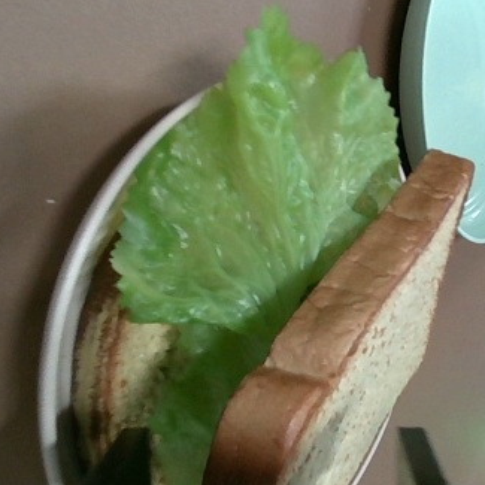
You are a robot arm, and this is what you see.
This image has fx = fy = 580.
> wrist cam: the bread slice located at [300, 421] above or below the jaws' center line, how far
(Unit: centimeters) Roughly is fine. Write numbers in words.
up two centimetres
